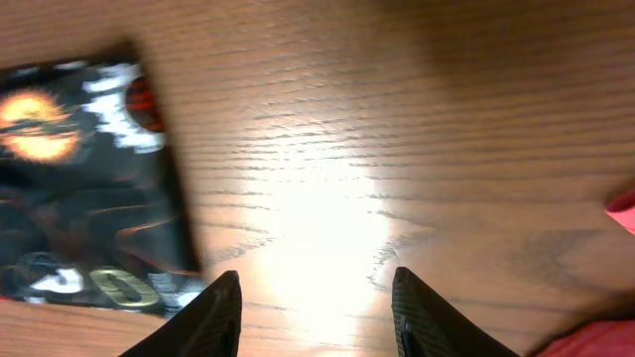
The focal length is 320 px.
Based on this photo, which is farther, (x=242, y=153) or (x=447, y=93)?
(x=242, y=153)

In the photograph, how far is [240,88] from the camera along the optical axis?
0.519ft

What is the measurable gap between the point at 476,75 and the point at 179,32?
137 millimetres

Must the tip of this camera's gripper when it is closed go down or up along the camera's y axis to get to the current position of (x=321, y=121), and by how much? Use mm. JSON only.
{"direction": "up", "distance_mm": 62}

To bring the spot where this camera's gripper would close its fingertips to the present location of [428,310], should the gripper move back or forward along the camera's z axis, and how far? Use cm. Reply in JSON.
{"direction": "back", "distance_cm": 2.7}

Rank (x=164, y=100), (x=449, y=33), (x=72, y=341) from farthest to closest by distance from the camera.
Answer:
(x=72, y=341) > (x=164, y=100) > (x=449, y=33)

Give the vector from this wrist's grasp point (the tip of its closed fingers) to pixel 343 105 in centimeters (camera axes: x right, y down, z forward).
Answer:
(1.4, -6.9, 5.9)

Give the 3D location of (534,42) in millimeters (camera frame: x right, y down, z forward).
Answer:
(90, -55, 130)

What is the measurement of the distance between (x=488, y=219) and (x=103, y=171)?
0.215m

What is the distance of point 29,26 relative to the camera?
162mm

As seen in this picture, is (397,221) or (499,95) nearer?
(499,95)

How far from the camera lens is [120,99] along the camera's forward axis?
167 millimetres

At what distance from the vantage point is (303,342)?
227 mm

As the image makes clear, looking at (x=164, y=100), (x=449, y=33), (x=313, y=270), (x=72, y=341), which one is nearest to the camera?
(x=449, y=33)

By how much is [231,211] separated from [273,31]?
102 mm

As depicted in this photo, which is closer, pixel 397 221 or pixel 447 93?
pixel 447 93

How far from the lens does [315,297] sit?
0.207m

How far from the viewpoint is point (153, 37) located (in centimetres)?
15.4

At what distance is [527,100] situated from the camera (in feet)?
0.458

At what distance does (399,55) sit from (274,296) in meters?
0.163

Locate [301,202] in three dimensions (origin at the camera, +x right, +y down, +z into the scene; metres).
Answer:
(-0.007, 0.014, 0.180)

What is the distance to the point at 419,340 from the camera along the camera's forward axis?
7.4 cm

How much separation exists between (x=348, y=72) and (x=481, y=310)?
159 mm

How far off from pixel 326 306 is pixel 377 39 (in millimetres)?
161

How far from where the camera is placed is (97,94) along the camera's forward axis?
16.6 cm

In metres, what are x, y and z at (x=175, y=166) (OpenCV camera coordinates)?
(-0.079, -0.006, 0.182)

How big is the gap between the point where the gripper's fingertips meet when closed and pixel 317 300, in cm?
12.2
